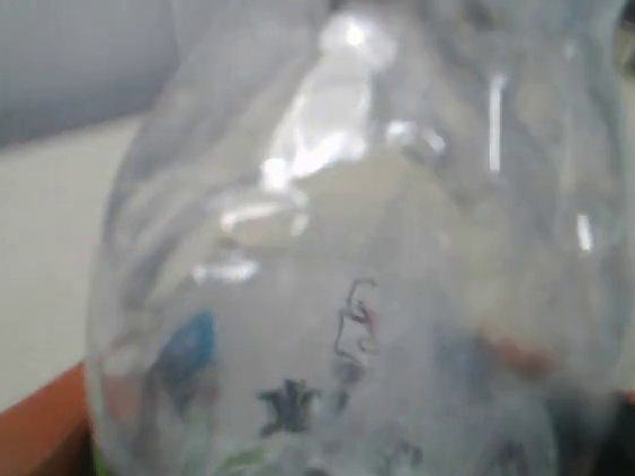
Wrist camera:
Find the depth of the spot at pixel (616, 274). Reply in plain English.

16.6 inches, roughly.

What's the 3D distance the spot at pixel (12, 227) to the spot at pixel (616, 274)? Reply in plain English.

About 17.7 inches apart.

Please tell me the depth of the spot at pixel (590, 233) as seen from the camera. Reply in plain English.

Roughly 17.4 inches from the viewpoint.

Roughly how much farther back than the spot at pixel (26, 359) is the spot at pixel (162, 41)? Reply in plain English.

Estimated 7.4 inches.

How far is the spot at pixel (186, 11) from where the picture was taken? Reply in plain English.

Roughly 20.5 inches.

